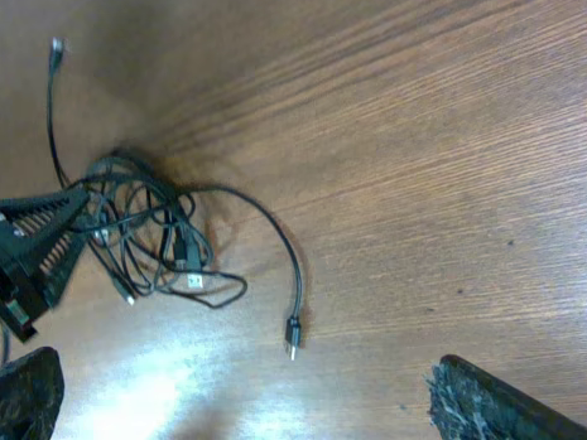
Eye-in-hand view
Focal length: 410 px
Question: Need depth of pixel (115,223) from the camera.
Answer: 14.5 in

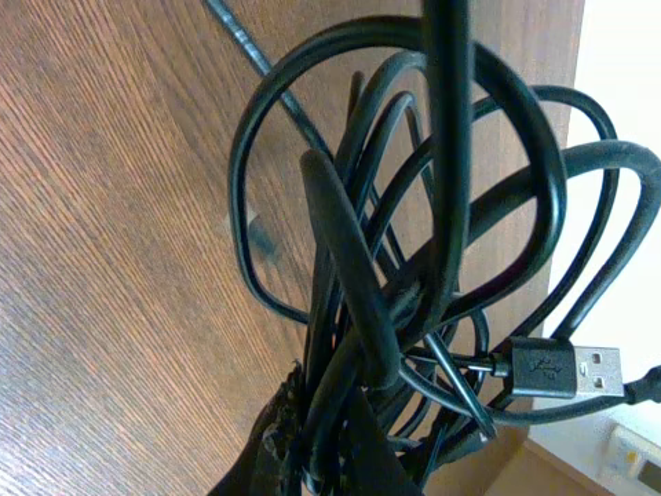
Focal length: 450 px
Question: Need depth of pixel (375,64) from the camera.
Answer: 11.2 in

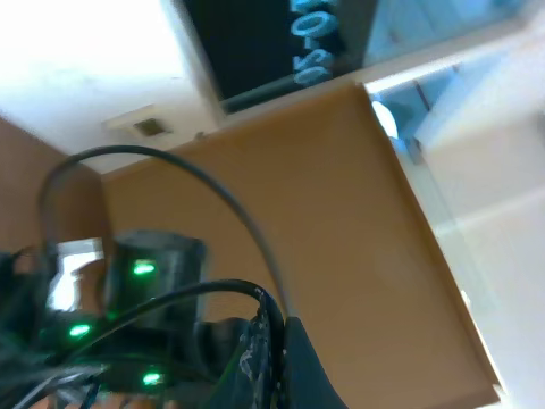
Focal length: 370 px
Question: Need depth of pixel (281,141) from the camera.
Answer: 40.1 in

